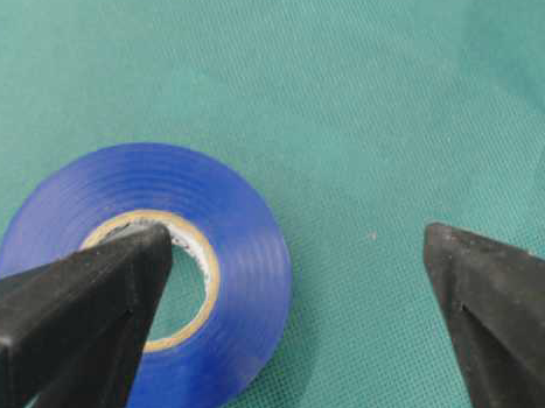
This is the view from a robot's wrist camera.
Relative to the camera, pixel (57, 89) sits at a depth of 22.0cm.
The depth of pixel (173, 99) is 22.4cm.
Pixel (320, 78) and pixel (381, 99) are 2.0cm apart.
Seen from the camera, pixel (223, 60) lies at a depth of 23.1cm.
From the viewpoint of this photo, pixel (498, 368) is 12.4cm away.
